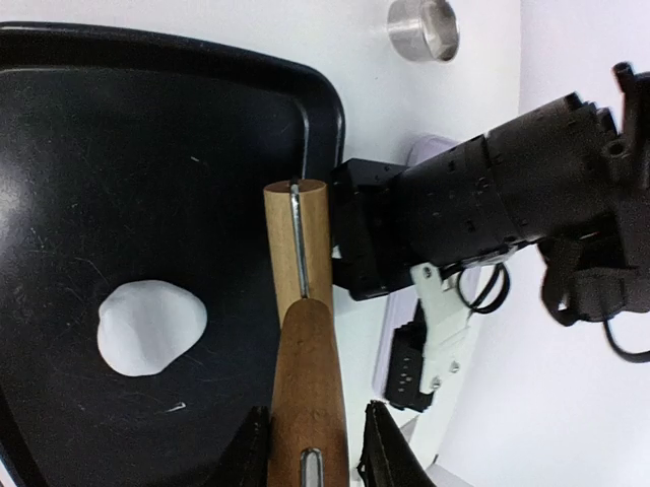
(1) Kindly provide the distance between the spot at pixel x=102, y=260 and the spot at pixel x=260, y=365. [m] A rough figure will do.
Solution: 0.15m
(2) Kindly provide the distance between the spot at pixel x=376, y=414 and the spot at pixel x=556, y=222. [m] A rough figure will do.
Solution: 0.11m
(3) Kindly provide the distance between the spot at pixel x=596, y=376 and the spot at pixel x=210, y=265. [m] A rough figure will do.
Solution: 0.64m
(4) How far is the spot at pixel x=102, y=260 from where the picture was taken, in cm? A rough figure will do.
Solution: 17cm
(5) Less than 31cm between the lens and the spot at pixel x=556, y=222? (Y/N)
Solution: Y
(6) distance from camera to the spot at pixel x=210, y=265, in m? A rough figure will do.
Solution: 0.21m
